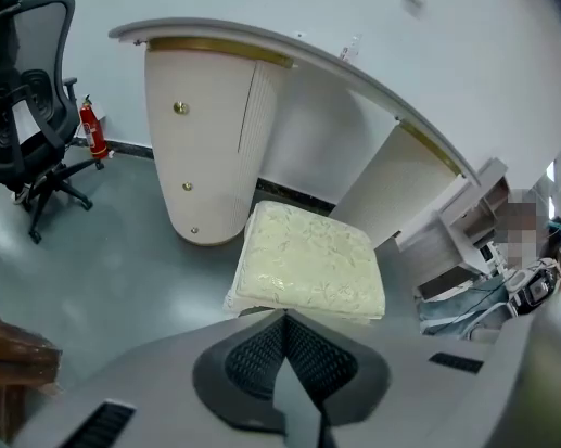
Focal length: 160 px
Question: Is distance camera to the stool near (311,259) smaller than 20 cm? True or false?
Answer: false

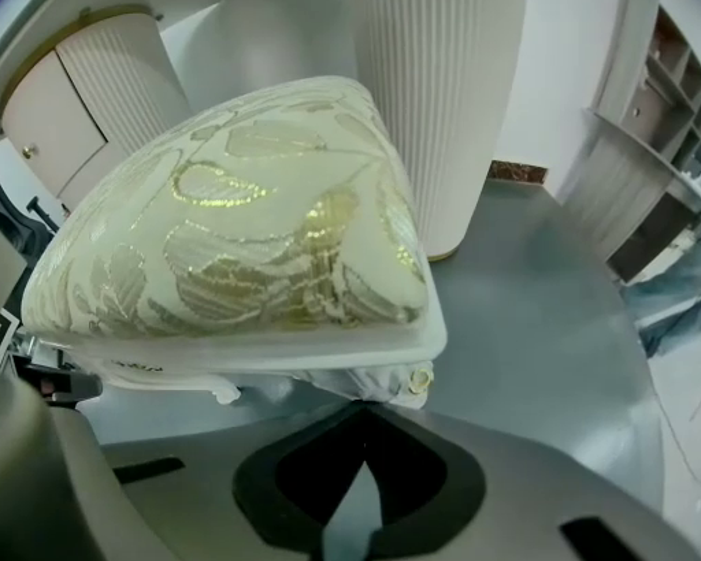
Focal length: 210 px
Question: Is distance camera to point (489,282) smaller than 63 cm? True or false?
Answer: true

